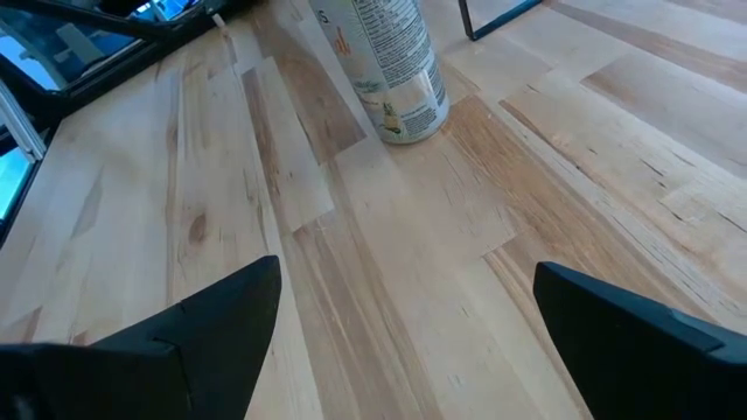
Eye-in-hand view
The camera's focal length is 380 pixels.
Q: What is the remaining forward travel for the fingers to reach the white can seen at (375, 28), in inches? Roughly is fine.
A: Approx. 5 inches.
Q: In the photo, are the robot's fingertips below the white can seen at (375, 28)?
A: Yes.
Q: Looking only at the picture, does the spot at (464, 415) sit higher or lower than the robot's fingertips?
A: Lower.
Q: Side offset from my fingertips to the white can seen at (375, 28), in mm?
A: 13 millimetres left.
